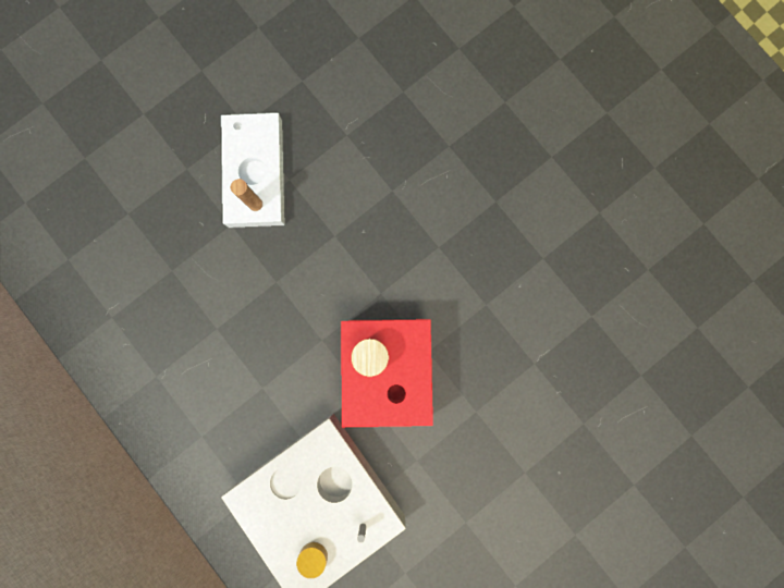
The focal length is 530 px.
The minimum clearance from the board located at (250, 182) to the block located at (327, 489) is 142 mm.
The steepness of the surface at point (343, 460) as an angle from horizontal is 0 degrees.
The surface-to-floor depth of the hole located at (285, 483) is 3 mm.
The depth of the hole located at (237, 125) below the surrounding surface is 6 mm.
